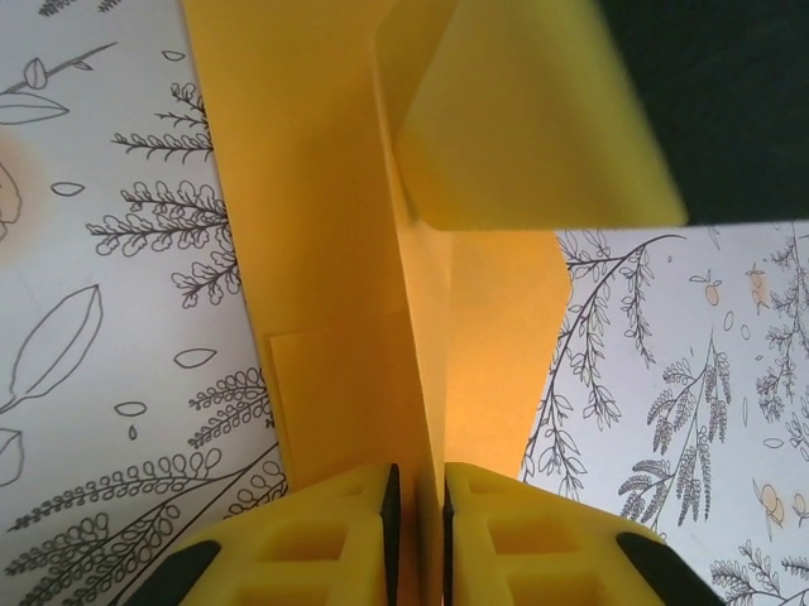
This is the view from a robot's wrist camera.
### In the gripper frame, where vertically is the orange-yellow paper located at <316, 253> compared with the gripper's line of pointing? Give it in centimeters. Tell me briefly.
Jog 3.6 cm up.

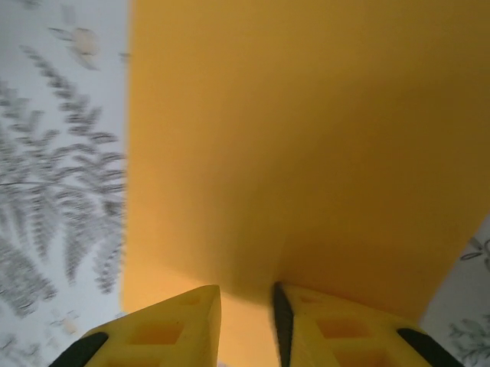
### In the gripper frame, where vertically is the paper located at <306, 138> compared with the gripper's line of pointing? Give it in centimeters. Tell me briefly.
Jog 5.1 cm up.

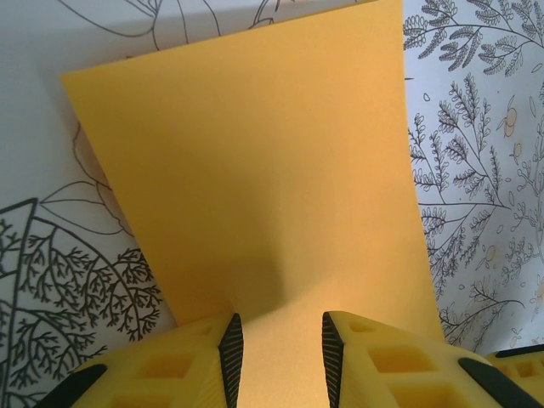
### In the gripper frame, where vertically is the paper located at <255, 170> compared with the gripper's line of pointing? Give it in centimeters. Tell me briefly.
Jog 4.2 cm up.

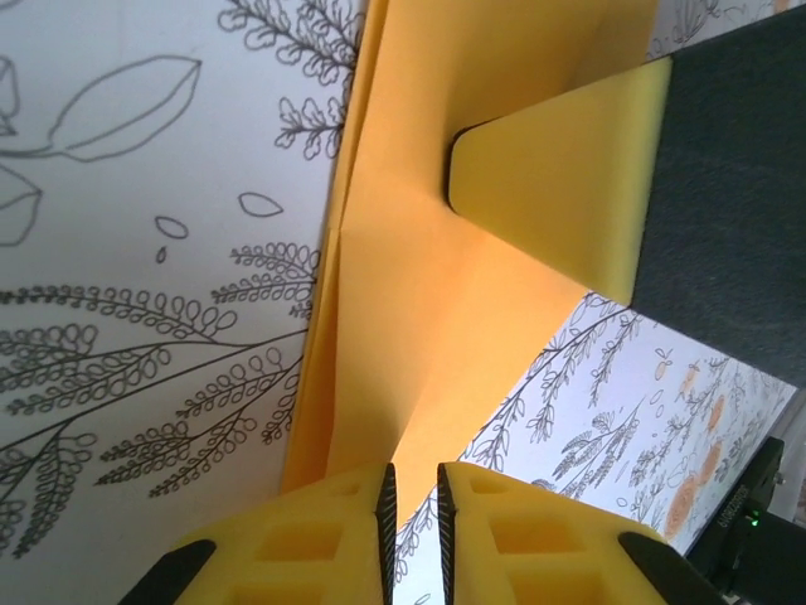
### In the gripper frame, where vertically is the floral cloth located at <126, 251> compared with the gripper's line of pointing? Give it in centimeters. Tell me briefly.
Jog 5.0 cm up.

